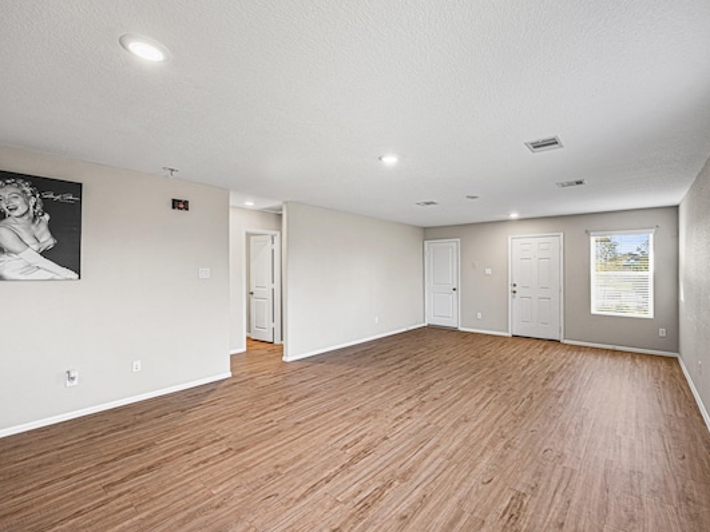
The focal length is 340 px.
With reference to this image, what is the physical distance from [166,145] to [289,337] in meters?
3.18

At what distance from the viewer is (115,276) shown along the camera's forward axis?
3718 millimetres

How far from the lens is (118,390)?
374cm

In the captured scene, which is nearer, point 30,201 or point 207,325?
point 30,201

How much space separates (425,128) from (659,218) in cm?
523

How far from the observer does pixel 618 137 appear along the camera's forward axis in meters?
2.47

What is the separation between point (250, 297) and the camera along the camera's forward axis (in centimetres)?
694

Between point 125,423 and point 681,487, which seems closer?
point 681,487

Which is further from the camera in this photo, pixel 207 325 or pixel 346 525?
pixel 207 325

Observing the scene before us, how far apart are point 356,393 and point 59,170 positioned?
363 cm

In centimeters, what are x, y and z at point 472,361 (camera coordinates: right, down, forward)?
(181, 145, 510)

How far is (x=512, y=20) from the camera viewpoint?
134cm

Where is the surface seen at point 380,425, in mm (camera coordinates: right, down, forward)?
(249, 1449, 3121)

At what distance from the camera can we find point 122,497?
2.28 meters

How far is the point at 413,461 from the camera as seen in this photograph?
2.51 metres

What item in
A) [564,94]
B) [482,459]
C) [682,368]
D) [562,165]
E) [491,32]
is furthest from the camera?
[682,368]

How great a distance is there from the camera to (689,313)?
3846mm

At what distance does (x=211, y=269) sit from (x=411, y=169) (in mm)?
2756

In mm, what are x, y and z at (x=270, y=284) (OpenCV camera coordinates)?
(-1514, 330, 6523)

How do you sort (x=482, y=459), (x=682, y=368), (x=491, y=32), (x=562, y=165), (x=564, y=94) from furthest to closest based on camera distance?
(x=682, y=368), (x=562, y=165), (x=482, y=459), (x=564, y=94), (x=491, y=32)

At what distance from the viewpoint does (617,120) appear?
7.24 ft

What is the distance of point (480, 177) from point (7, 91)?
3.73 metres

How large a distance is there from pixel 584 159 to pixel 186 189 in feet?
14.0
